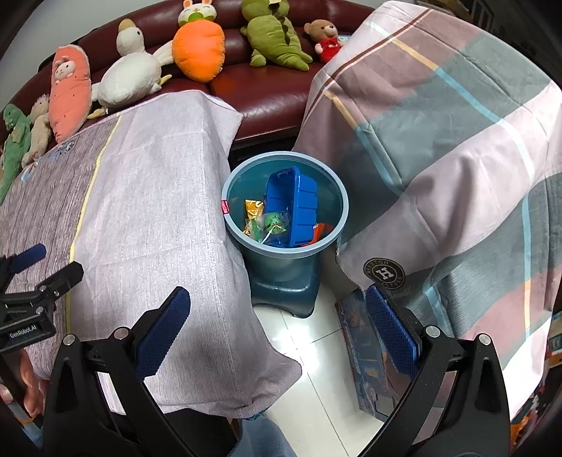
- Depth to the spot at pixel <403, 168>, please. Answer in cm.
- roughly 27.3 centimeters
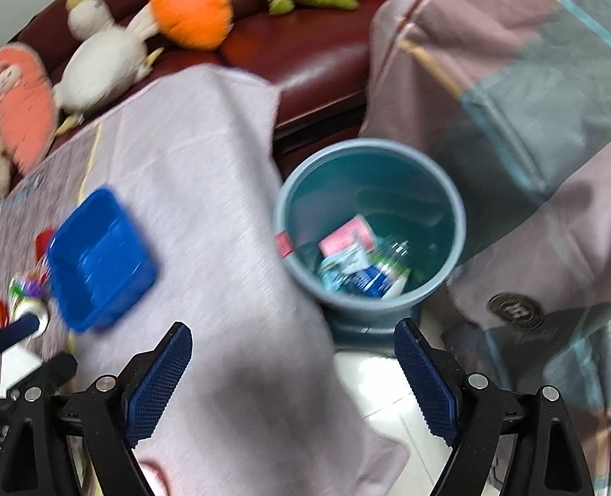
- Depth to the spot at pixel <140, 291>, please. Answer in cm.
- roughly 25.2 centimeters
